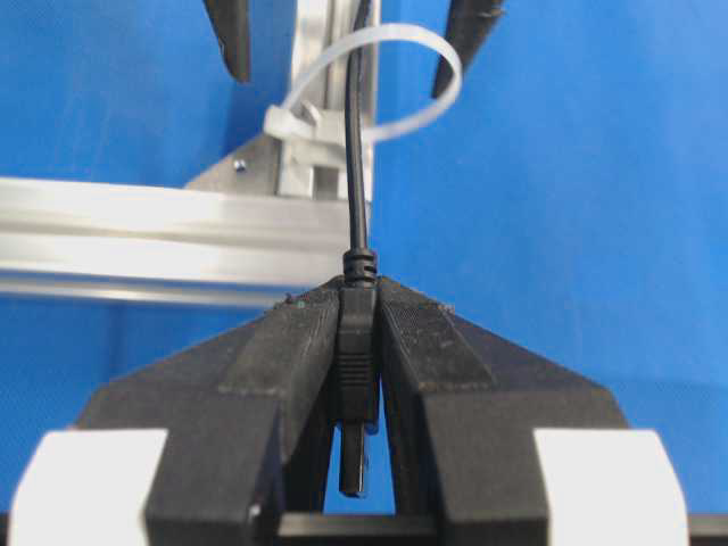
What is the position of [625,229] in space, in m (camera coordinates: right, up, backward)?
(0.099, 0.014, -0.262)

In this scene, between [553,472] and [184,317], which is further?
[184,317]

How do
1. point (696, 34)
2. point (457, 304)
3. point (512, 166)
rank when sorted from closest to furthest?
point (457, 304) → point (512, 166) → point (696, 34)

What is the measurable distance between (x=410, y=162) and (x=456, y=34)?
63 millimetres

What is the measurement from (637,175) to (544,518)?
0.237m

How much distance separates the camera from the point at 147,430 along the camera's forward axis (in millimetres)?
70

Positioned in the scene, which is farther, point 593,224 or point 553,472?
point 593,224

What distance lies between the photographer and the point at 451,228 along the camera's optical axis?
257 millimetres

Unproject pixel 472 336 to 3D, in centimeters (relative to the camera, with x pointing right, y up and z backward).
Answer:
(1.7, -1.0, -10.1)

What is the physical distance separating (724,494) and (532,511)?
0.202m

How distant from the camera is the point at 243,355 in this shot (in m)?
0.092

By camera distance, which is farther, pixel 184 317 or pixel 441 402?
pixel 184 317

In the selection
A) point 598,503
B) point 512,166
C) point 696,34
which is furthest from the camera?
point 696,34

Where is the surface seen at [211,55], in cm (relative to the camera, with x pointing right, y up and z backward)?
(-5.4, 8.2, -27.8)

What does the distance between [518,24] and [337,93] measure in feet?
0.326

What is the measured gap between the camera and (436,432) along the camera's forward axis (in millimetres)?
70

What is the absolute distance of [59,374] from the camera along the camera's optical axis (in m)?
0.224

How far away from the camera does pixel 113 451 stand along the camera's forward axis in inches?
2.64

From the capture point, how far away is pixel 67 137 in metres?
0.259

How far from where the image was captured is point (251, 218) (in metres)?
0.222

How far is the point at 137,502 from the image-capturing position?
2.44 inches

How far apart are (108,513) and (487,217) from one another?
21.4cm
